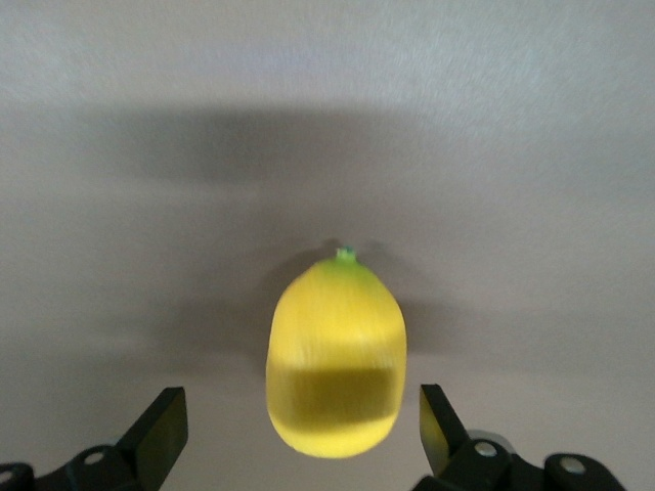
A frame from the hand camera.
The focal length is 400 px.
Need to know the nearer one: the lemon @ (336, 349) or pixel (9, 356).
Looks like the lemon @ (336, 349).

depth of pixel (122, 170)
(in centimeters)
18.1 cm, roughly.

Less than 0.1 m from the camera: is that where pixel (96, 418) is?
No.

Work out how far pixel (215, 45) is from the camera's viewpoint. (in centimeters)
Somewhere near 16.0 cm.

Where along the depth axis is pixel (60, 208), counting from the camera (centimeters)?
19.0 cm or so.

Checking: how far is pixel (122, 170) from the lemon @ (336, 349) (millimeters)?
roughly 127 mm

